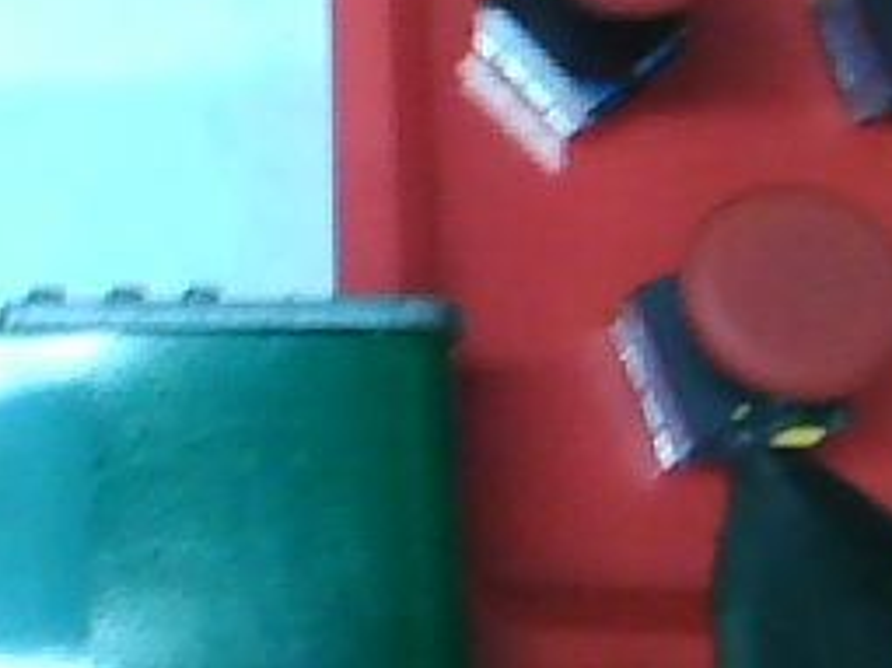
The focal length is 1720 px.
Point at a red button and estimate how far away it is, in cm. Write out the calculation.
Pixel: (795, 288)
Edge pixels: (715, 211), (876, 372)
Size in the image = sqrt((876 - 715)^2 + (372 - 211)^2) = 228 px
Real size: about 3.6 cm
Depth = focal length * real size / size in the image = 1720 * 3.6 / 228 = 27.2 cm
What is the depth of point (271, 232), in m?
0.379
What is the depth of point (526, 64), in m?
0.364
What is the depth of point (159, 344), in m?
0.299
